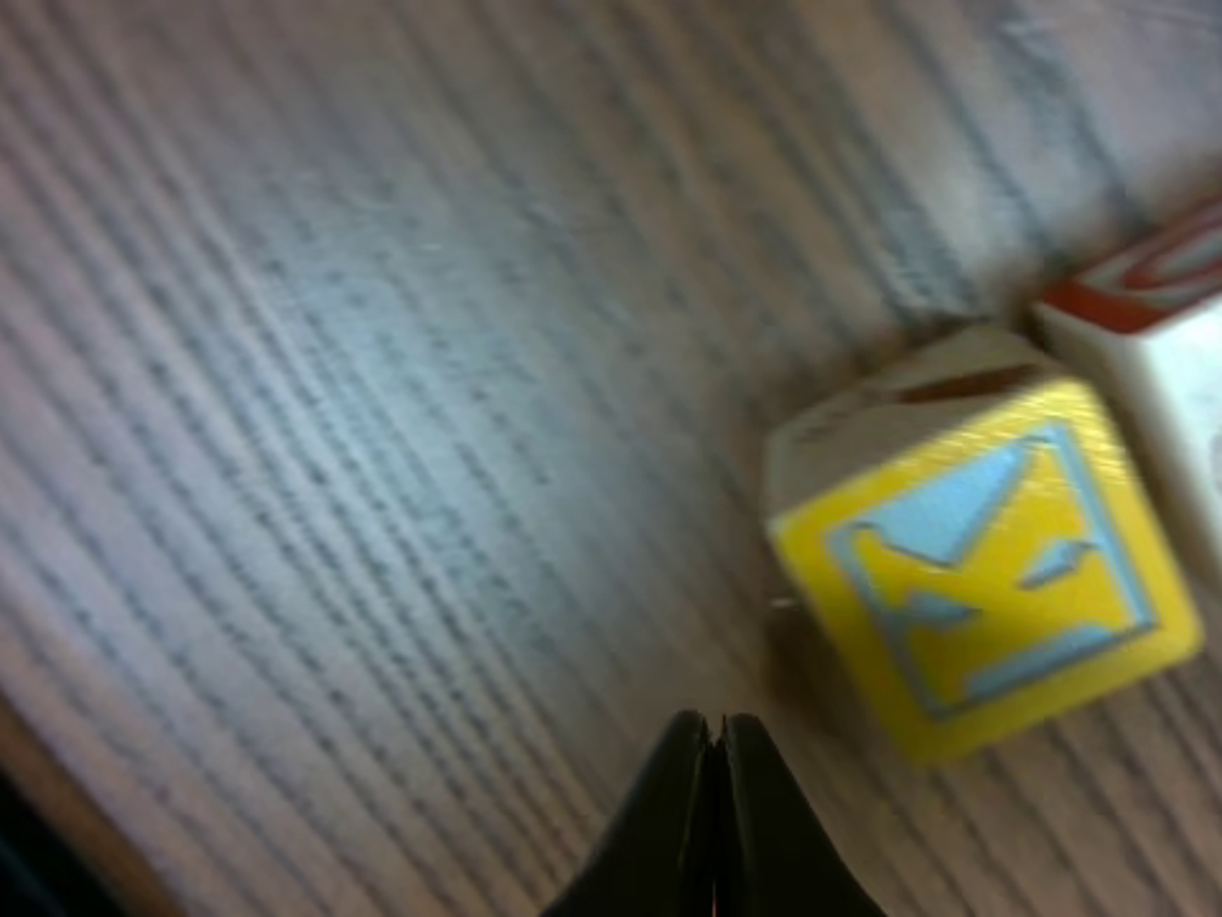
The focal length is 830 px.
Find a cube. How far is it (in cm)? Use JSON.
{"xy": [963, 526], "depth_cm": 7.3}
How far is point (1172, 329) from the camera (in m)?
0.067
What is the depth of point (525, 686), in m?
0.118
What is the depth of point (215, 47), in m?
0.095
